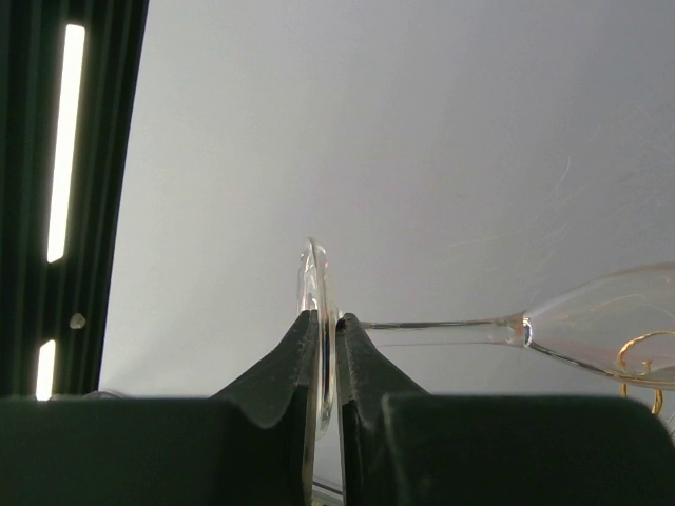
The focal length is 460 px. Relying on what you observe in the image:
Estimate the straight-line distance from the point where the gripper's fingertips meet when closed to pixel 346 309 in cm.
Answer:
61.6

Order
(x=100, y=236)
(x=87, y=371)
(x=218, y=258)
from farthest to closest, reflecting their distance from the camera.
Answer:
(x=87, y=371) > (x=100, y=236) > (x=218, y=258)

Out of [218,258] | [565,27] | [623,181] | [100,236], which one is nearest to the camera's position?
[565,27]

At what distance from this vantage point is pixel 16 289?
2.102 m

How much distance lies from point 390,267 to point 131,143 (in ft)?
1.469

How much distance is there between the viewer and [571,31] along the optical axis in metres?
0.570

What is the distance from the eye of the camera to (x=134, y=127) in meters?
0.695

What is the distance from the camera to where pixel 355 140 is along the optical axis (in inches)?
25.85

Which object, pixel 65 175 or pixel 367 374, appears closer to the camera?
pixel 367 374

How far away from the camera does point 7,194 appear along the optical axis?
186.5 cm

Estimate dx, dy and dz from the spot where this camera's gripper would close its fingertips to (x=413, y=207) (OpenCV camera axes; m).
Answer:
(0.117, -0.088, 0.531)

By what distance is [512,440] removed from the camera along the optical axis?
3.1cm

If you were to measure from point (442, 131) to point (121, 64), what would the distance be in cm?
208.3

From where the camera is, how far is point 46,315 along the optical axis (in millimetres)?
2371

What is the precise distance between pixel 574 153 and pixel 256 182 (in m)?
0.454

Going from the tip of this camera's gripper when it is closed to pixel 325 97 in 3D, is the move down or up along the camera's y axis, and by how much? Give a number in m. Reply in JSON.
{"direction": "up", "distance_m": 0.238}

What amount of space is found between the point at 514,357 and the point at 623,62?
454 mm

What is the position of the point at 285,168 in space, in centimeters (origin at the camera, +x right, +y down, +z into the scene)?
(-7.8, -12.7, 68.6)

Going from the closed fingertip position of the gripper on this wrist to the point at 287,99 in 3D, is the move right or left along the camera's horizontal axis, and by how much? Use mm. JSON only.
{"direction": "left", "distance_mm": 67}

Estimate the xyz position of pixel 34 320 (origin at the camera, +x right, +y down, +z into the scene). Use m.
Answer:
(-1.543, 0.346, 2.292)

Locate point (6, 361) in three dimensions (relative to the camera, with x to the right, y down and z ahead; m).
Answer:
(-1.628, 0.532, 2.210)

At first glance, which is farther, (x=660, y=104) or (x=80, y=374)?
(x=80, y=374)

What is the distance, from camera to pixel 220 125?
0.676 m

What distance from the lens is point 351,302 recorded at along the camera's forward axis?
753mm

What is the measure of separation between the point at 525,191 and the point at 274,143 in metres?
0.368

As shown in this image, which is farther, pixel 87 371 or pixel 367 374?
pixel 87 371

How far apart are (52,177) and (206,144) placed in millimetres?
1757
